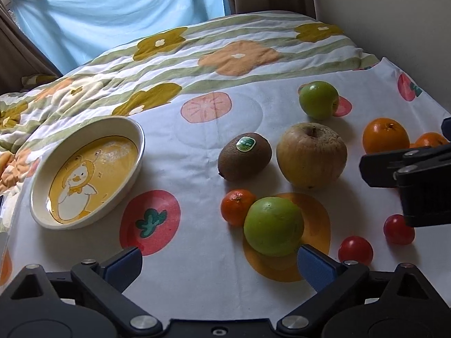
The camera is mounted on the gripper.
Q: Test: the large green fruit near 274,222 width greater than 0.027 m? Return a boolean.
A: True
Q: Which of the smaller green fruit near 318,97 and the cherry tomato near 354,247 is the camera farther from?
A: The smaller green fruit
